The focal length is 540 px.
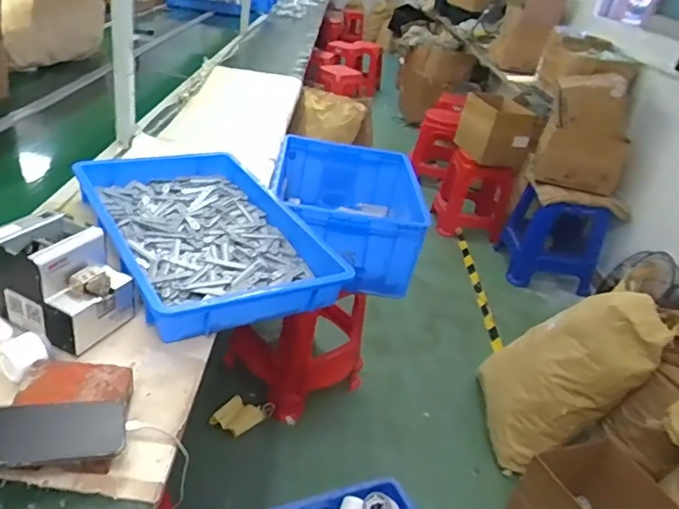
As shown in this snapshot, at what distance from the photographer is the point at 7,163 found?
1.75 m

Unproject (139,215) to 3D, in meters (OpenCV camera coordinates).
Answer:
(-0.421, -0.081, 1.116)

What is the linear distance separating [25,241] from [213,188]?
52.7 cm

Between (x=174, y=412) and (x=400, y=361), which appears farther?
(x=400, y=361)

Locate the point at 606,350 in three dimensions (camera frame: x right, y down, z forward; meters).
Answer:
(0.737, 0.267, 1.561)

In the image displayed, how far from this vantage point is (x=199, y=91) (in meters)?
2.15

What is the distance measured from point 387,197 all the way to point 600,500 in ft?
3.59

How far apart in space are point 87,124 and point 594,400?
89.84 inches

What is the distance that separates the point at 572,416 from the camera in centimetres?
161.8

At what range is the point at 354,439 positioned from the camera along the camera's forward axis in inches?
68.11

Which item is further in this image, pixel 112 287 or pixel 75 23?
pixel 75 23

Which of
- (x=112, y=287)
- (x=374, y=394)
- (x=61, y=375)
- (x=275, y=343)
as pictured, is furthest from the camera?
(x=374, y=394)

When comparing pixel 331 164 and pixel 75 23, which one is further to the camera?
pixel 75 23

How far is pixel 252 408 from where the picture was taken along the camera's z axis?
1.71 m

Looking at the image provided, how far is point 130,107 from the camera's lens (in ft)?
4.80

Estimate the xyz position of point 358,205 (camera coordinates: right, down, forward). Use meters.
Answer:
(0.064, -0.175, 1.945)

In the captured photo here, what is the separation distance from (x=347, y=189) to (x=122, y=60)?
2.712 feet

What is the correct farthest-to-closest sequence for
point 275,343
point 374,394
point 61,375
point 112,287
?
point 374,394
point 275,343
point 112,287
point 61,375

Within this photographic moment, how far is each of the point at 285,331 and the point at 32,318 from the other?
39.38 inches

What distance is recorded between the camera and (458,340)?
2.25 meters

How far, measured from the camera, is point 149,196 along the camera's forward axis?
3.857ft

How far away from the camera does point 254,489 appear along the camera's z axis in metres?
1.62

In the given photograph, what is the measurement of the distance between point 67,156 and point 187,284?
1.91 m
